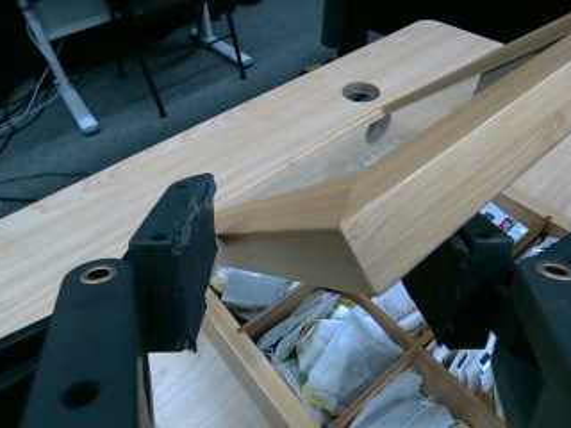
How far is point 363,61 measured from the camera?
569 mm

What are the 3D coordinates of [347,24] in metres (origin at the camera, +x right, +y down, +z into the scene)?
(0.194, -0.600, 1.217)

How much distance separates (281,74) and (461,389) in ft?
6.04

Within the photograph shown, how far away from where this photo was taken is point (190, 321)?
8.6cm

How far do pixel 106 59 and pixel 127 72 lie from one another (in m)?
0.21

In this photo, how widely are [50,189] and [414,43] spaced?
1.30 m

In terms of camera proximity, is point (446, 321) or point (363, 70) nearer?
point (446, 321)

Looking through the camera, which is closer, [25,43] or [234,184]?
[234,184]

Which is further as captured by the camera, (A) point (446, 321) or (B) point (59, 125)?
(B) point (59, 125)

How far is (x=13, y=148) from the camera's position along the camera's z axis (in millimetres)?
1526

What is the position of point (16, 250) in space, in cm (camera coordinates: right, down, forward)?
(-25.1, 3.4, 35.3)

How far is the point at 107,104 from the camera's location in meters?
1.73

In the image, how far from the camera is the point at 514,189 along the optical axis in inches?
11.27

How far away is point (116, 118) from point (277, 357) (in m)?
1.68

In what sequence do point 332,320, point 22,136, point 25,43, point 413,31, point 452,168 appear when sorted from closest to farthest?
1. point 452,168
2. point 332,320
3. point 413,31
4. point 22,136
5. point 25,43

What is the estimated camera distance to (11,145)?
5.067 ft

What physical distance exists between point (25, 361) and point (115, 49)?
2.19 meters

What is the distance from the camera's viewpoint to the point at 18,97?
1.79 meters

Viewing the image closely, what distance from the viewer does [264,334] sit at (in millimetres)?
226

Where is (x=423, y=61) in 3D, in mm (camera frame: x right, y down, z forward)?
(202, -223, 567)

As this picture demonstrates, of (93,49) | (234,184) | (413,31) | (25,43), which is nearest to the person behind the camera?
(234,184)

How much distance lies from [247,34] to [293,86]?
1857mm

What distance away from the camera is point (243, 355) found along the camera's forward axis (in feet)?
0.68
